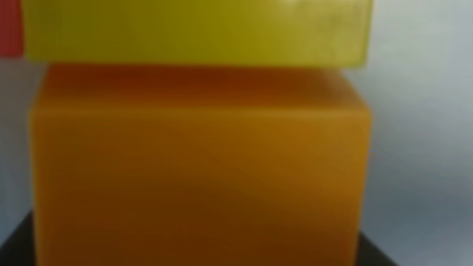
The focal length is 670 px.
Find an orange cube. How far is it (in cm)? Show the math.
Position in the image: (199, 190)
Opposite edges: (35, 195), (361, 195)
Size in the image = 361 − 35 = 326 px
Physical size ≈ 3.9 cm
Depth = focal length × physical size ÷ size in the image = 670 × 3.9 ÷ 326 = 8.0 cm
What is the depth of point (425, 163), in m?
0.123
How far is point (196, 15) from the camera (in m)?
0.075
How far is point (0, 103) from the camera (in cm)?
12.2
